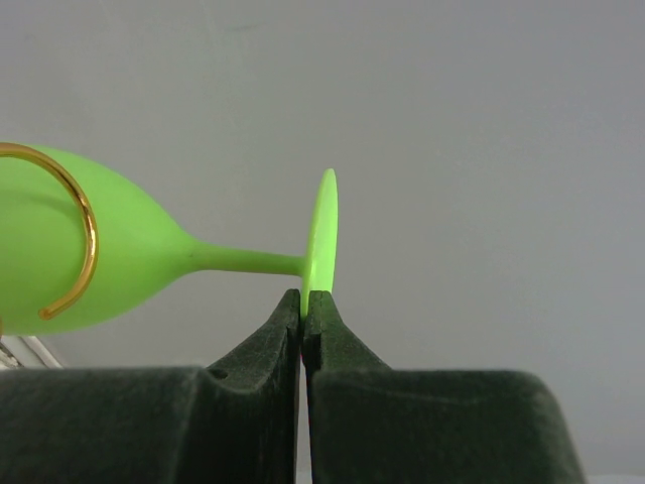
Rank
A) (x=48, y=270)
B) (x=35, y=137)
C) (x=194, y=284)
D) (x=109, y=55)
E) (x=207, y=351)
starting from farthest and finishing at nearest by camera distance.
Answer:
(x=207, y=351) → (x=194, y=284) → (x=35, y=137) → (x=109, y=55) → (x=48, y=270)

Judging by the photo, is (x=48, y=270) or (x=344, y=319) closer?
(x=48, y=270)

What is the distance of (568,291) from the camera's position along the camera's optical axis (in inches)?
13.15

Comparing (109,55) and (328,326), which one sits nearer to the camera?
(328,326)

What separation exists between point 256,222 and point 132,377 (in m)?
0.298

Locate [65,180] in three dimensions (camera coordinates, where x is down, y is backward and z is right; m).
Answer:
(-0.022, -0.135, -0.090)

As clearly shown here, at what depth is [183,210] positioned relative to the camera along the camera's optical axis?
32.8cm

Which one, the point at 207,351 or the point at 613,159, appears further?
the point at 207,351

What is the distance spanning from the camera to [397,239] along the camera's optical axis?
12.73 inches

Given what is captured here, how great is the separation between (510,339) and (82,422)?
15.74 inches

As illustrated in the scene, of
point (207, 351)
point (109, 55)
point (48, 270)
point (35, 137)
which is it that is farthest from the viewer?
point (207, 351)

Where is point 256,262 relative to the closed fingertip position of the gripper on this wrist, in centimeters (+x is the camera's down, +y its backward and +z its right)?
(-1.1, -0.3, -1.9)

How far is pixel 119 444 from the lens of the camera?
3.0 centimetres

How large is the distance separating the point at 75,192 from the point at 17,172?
0.019m

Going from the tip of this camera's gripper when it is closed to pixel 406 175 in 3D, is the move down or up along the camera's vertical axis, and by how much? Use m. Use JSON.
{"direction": "up", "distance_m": 0.068}

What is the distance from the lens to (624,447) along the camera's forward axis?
17.61 inches

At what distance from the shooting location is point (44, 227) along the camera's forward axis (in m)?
0.132

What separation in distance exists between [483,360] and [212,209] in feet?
0.974

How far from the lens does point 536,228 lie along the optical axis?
303mm

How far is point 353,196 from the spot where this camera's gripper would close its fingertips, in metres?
0.168

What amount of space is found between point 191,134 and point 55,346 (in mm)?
324

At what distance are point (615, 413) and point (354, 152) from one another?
401 mm

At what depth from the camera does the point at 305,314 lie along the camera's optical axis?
11.3 cm

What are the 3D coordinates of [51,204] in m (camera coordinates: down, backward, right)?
(-0.014, -0.134, -0.093)

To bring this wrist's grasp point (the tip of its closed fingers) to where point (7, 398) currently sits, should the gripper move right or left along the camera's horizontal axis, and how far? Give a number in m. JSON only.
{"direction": "left", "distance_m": 0.019}

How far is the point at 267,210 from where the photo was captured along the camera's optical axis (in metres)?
0.321

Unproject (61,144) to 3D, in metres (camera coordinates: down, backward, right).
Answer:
(-0.077, -0.305, -0.204)
